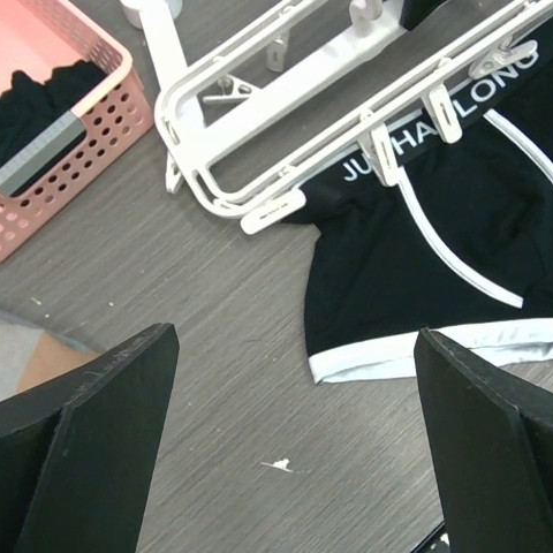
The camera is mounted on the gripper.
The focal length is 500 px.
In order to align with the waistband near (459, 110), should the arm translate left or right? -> right
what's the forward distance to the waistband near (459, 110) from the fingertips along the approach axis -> 288 millimeters
